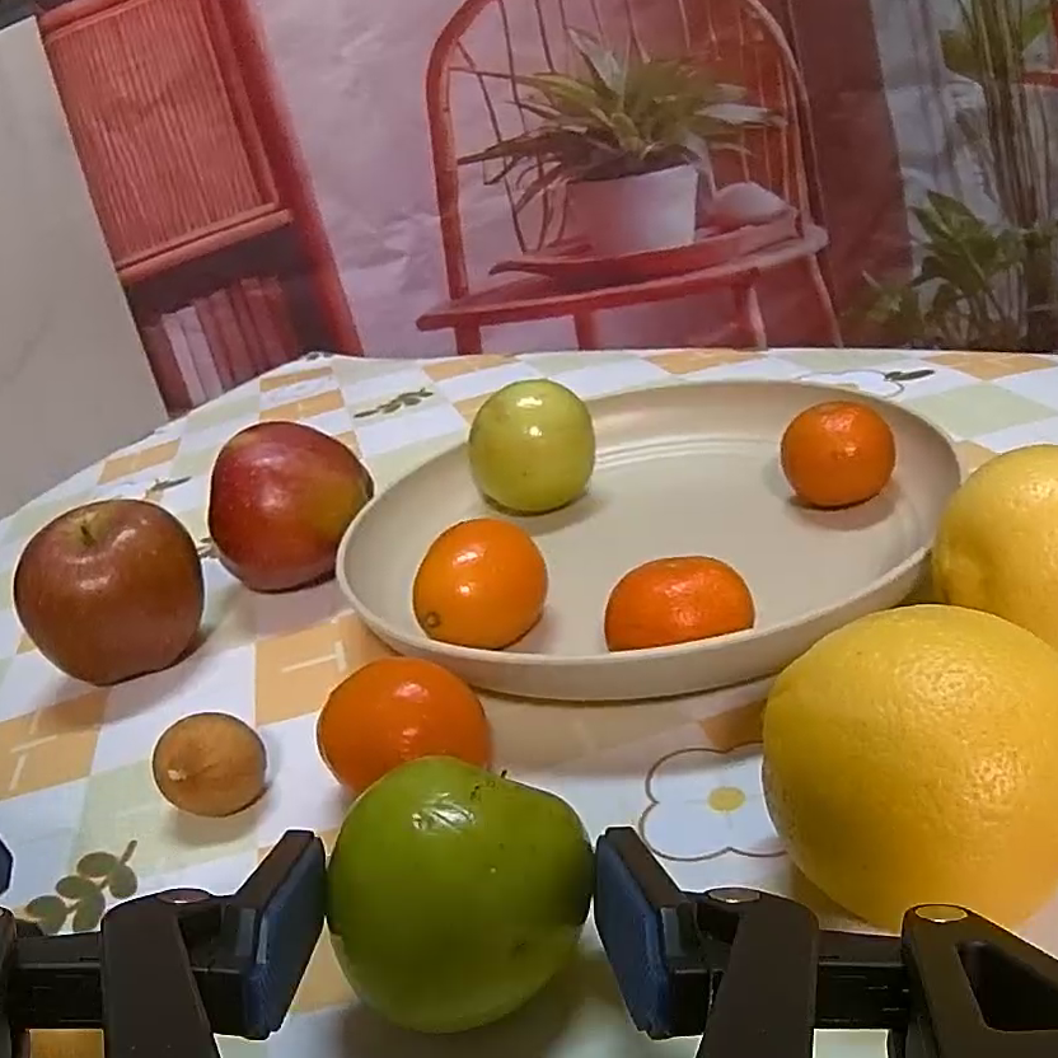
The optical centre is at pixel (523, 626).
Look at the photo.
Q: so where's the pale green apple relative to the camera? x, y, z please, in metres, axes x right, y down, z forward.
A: 0.026, -0.064, 0.325
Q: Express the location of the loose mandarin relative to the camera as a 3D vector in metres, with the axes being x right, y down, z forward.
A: -0.012, 0.020, 0.210
